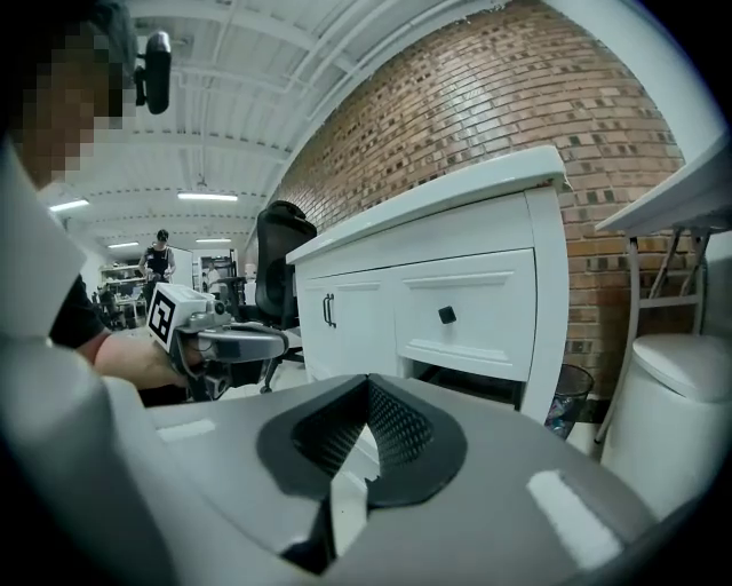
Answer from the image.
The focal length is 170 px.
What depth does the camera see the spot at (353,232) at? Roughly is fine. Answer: 18 inches
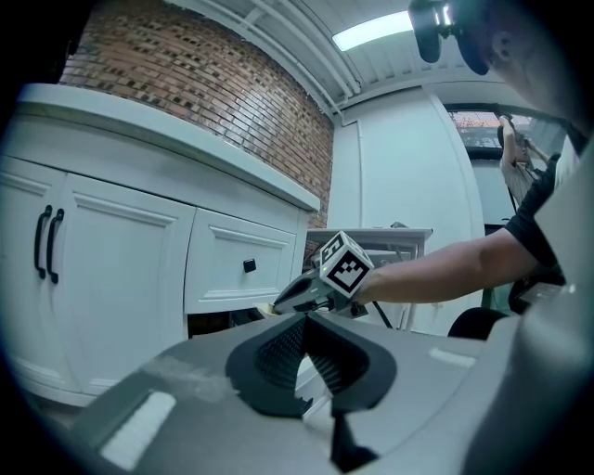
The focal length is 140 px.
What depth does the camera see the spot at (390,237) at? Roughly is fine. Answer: 23 inches
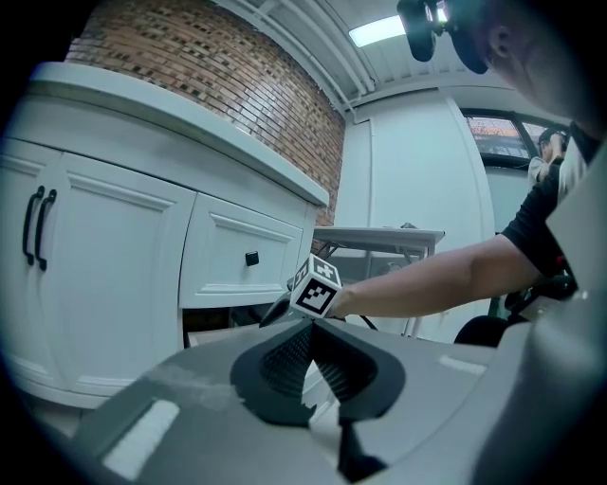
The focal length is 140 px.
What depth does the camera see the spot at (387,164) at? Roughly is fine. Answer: 43 inches
